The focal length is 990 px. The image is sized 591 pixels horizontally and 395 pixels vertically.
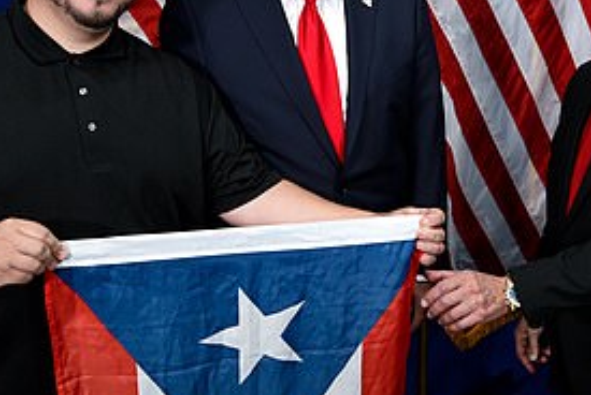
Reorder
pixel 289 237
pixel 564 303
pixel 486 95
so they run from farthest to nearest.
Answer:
pixel 486 95 → pixel 564 303 → pixel 289 237

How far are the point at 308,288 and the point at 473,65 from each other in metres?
1.40

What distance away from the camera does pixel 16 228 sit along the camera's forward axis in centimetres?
161

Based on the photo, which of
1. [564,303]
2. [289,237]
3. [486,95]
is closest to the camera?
[289,237]

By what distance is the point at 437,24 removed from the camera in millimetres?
2934

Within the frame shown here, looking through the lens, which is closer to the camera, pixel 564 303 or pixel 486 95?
pixel 564 303

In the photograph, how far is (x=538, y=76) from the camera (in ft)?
9.77

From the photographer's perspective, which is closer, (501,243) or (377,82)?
(377,82)

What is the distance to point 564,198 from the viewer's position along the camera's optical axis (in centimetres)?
224

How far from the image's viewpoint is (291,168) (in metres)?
2.32

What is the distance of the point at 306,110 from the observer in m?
2.29

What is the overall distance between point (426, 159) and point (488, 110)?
60 cm

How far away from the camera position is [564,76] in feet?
9.76

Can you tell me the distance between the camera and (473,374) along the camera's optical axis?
3.51 m

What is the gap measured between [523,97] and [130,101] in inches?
58.6

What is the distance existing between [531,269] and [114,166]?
2.89 ft

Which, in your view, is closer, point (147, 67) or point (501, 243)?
point (147, 67)

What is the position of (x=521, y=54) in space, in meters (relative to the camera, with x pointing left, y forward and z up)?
(-0.68, 2.95, 0.43)

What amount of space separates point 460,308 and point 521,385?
5.15 ft

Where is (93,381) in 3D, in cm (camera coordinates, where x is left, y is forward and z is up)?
(34, 175, -31)

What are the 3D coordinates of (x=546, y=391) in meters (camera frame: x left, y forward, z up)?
(-0.90, 3.52, -0.69)

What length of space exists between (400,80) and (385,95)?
0.19 ft

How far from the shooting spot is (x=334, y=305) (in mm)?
1796
